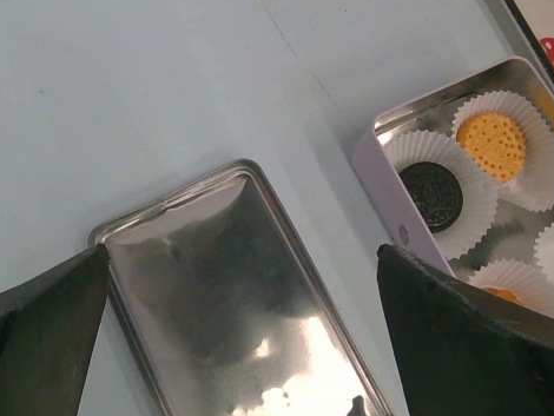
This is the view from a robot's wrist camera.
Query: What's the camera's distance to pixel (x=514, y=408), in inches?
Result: Maybe 3.1 in.
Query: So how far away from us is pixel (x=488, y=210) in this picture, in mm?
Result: I'd estimate 291 mm.
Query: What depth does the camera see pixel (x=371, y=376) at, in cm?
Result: Roughly 28.2 cm from the viewpoint.
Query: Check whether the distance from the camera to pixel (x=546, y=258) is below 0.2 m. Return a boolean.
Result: false
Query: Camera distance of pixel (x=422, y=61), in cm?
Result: Its depth is about 34.2 cm.
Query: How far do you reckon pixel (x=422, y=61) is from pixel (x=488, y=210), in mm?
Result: Approximately 122 mm.
